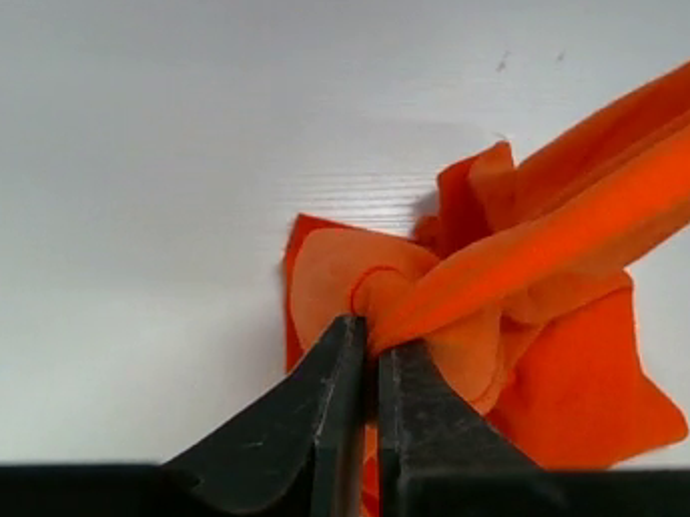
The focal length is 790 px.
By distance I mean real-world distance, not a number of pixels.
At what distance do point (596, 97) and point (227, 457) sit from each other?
0.521 m

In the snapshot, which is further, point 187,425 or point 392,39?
point 392,39

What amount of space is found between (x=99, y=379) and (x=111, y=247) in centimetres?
8.0

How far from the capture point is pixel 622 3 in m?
0.564

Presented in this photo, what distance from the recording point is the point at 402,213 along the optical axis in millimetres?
515

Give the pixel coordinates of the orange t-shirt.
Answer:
[640, 177]

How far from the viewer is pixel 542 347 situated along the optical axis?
0.484m

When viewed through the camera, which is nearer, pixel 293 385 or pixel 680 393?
pixel 293 385

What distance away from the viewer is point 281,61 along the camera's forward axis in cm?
52.5

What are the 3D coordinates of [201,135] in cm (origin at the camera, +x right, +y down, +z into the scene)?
(-9.1, -7.9, 51.0)

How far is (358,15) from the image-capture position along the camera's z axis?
1.763 feet

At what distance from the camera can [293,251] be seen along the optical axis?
19.40 inches

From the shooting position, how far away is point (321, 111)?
52.2cm

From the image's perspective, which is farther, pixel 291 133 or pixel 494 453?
pixel 291 133

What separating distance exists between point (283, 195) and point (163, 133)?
8.6 cm

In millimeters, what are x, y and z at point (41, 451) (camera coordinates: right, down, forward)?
(-174, 111, 465)

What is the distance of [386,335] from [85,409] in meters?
0.381

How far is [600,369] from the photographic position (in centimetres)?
48.3
